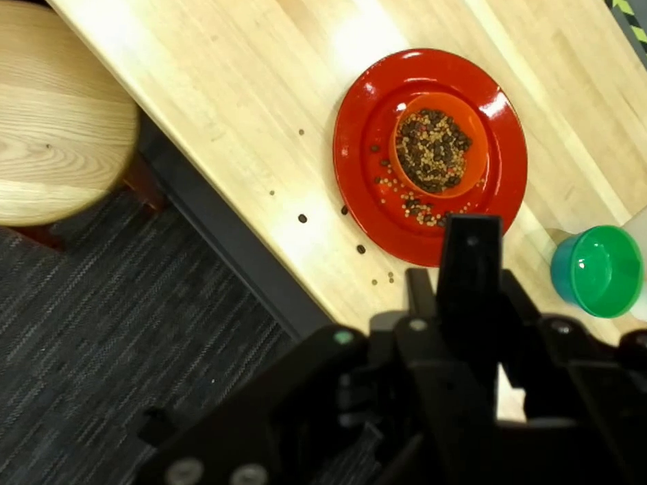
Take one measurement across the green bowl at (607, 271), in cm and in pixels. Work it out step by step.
True span ~ 12.4 cm
Edges: (557, 292), (642, 256)
Span in the image = sqrt((642 - 557)**2 + (292 - 256)**2) = 92 px
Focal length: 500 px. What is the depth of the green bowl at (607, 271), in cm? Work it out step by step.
Distance from the camera = focal length * true span / span in the image = 500 * 12.4 / 92 = 67.4 cm
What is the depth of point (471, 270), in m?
0.15
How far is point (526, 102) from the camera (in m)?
0.68
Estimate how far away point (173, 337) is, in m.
1.46
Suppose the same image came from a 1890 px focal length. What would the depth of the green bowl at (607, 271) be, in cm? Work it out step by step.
Distance from the camera = focal length * true span / span in the image = 1890 * 12.4 / 92 = 254.7 cm
